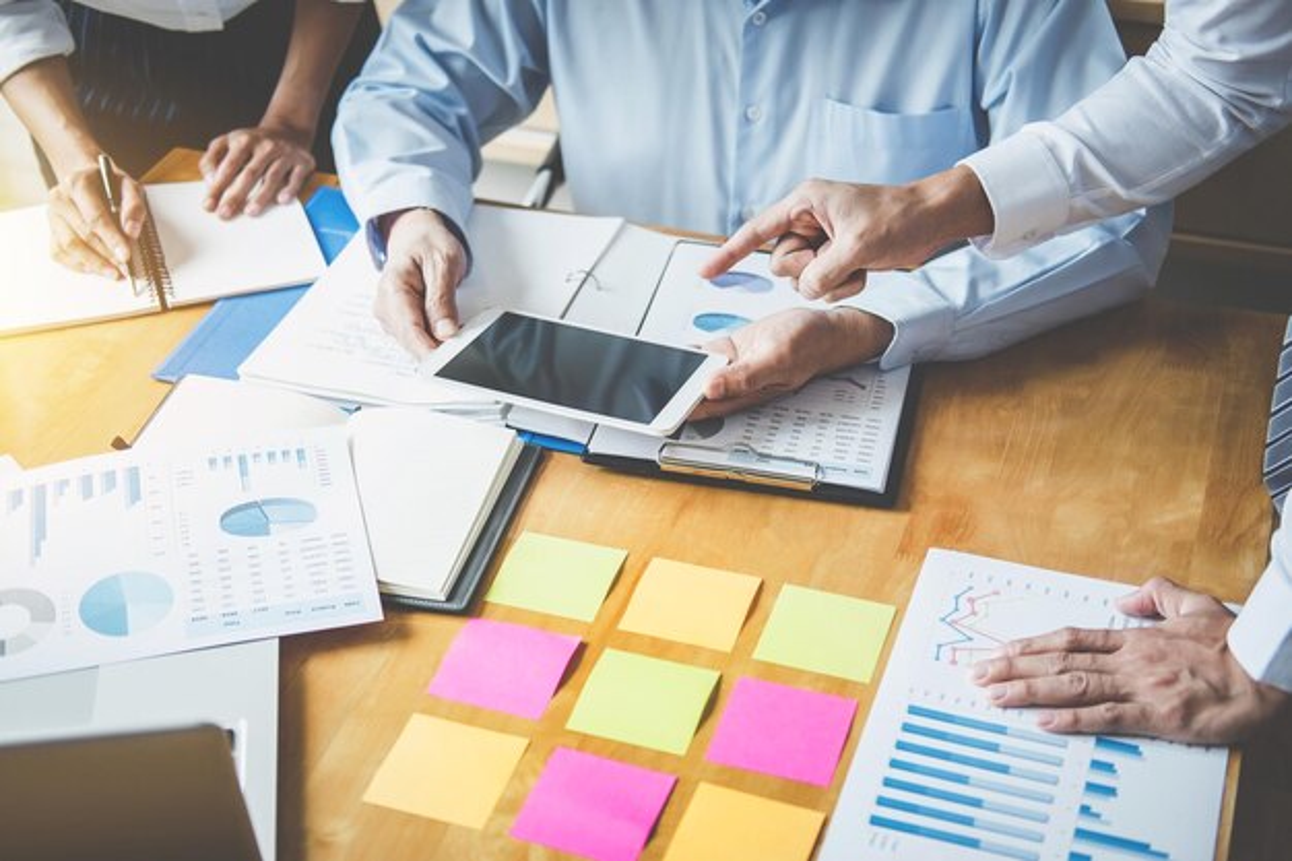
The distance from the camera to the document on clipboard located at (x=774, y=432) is 4.9 ft.
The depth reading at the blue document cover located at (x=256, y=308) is 5.5 ft.
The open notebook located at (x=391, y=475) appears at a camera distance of 4.8 ft.
